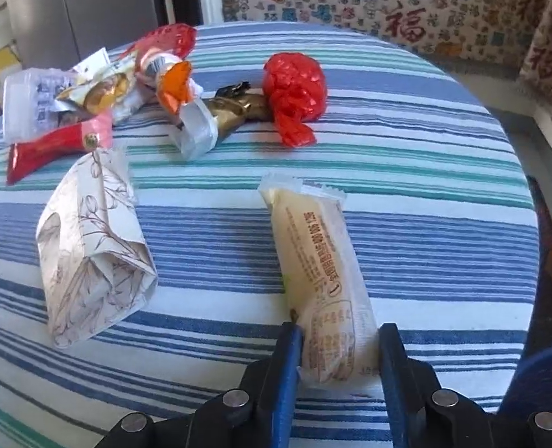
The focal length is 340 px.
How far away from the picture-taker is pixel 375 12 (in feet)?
2.654

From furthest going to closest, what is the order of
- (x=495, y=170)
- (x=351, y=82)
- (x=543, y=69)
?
1. (x=543, y=69)
2. (x=351, y=82)
3. (x=495, y=170)

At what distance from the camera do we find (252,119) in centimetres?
24.5

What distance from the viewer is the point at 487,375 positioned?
108mm

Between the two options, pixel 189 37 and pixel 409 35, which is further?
pixel 409 35

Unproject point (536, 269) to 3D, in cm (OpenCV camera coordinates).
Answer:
(13.4, 2.2, 14.0)

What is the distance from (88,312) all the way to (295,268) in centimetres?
9.5

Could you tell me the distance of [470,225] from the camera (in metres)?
0.162

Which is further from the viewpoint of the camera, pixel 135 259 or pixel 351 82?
pixel 351 82

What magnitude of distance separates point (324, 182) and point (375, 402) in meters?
0.124

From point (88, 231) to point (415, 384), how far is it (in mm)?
122

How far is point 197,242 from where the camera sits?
0.173 meters

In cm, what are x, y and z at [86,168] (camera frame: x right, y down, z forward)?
(-9.0, -2.7, 14.2)

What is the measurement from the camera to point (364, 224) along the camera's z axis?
170mm

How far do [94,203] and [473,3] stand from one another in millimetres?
1019

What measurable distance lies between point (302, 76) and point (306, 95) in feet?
0.074

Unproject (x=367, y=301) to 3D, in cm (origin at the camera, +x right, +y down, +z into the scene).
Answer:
(3.0, 2.6, 10.9)

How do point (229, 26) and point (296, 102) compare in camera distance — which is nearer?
point (296, 102)

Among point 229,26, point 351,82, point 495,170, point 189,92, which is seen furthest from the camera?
point 229,26

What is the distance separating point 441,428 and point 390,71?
12.78 inches

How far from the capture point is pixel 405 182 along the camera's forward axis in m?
0.190

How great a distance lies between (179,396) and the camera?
12.0 centimetres

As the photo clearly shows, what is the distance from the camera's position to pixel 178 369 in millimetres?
128
